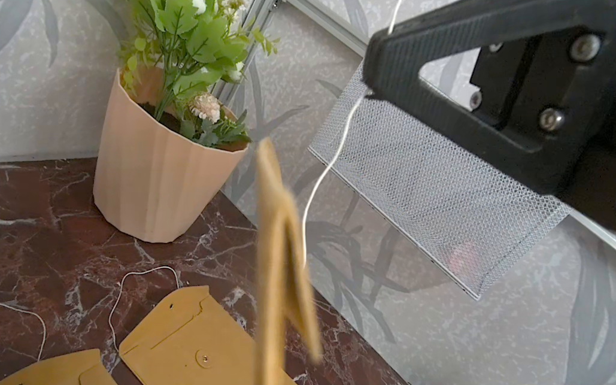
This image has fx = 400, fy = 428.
Pixel (314, 49) farther than pixel (92, 295) by?
(A) 7.2 inches
(B) 3.9 inches
(C) 13.5 inches
(D) 25.2 inches
-> C
quick q: pixel (373, 199) farther from cam than pixel (254, 62)?
(A) No
(B) Yes
-> A
So how far away from us is pixel (63, 209) in this picture?
(A) 12.7 inches
(B) 20.8 inches
-> B
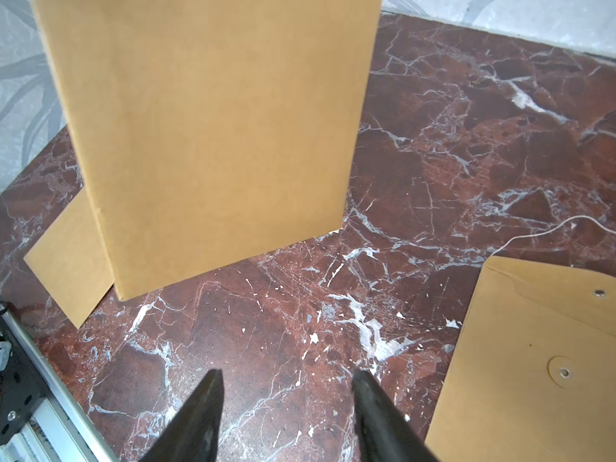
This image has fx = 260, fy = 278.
Pixel (423, 188) farther than pixel (306, 427) by?
(A) 3.1 inches
(B) 5.5 inches
(C) 1.7 inches
-> A
quick q: pixel (132, 98) farther from cam than pixel (271, 275)?
(A) No
(B) Yes
-> A
So how far away from us is pixel (380, 91) in this picture?
(A) 9.3 inches
(B) 15.8 inches
-> B
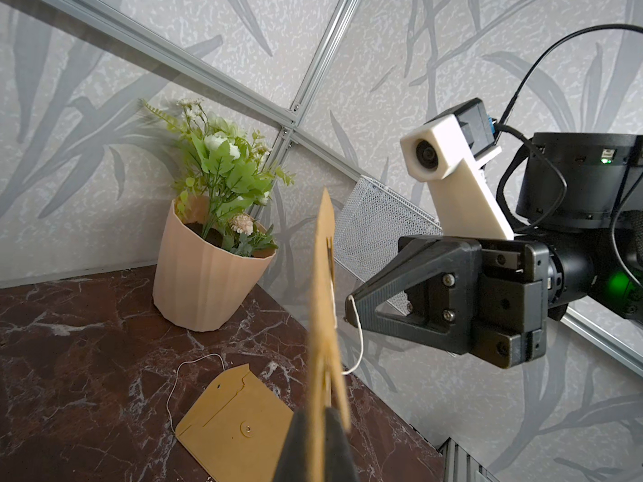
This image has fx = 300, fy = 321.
Pixel (395, 224) farther than pixel (524, 228) by?
(A) 17.2 inches
(B) 80.2 inches
(C) 48.0 inches
(D) 28.8 inches
-> A
quick q: pixel (438, 280) farther from cam than pixel (14, 333)?
(A) No
(B) Yes
-> A
So how far away from us is pixel (604, 357) in this picture?
(A) 16.1 inches
(B) 22.8 inches
-> B
